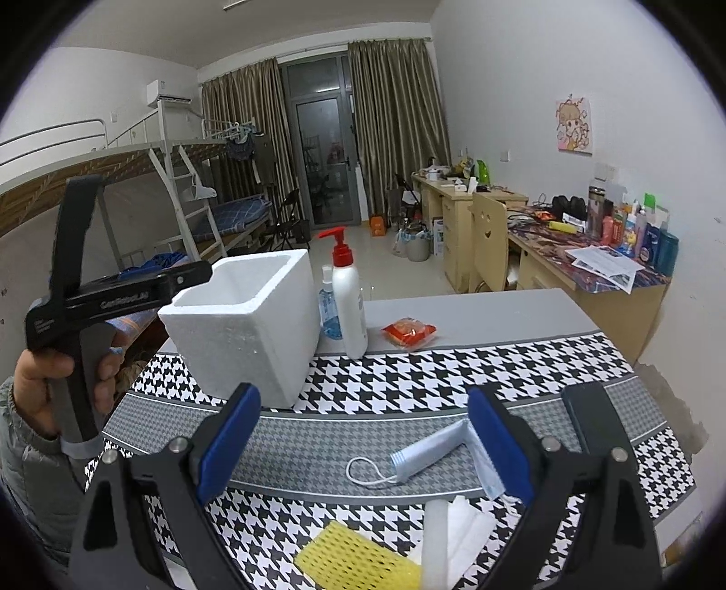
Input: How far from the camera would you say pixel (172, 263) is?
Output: 1.6 m.
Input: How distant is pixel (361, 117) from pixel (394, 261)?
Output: 2.1 m.
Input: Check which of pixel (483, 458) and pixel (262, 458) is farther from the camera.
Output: Pixel (262, 458).
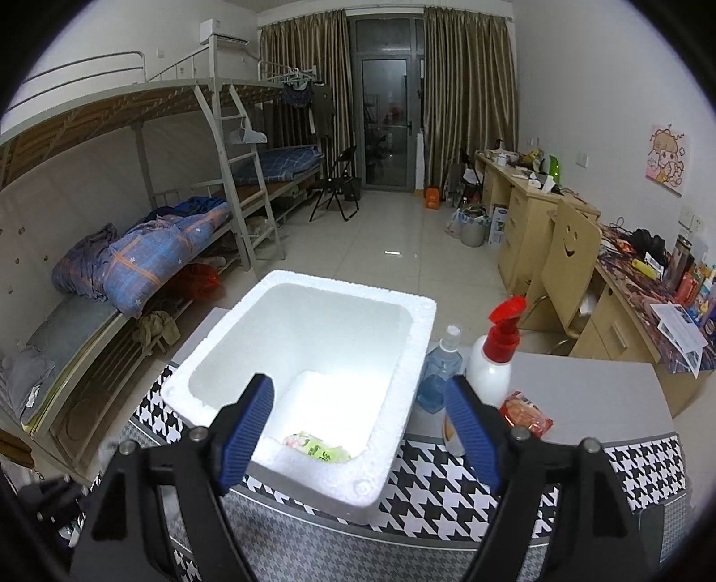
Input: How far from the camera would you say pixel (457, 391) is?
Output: 0.1 m.
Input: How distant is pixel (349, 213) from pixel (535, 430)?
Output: 2.9 m.
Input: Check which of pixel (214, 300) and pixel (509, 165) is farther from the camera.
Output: Pixel (509, 165).
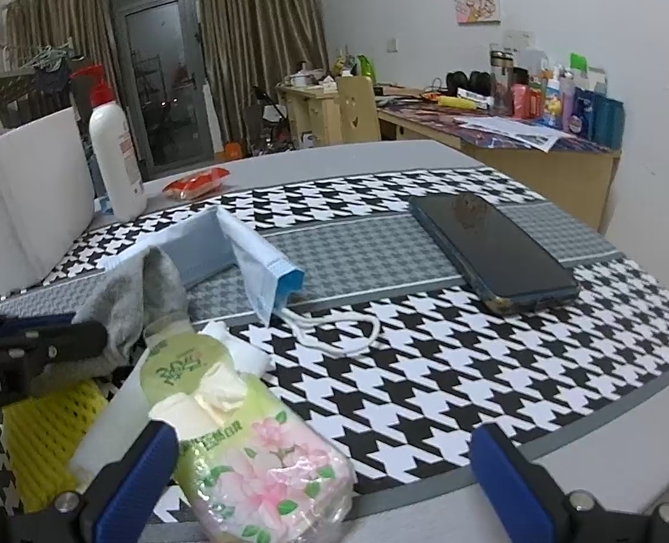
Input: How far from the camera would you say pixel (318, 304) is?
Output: 0.2 m.
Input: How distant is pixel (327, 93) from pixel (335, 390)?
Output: 1.8 m.
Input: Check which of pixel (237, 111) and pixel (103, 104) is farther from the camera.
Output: Pixel (237, 111).
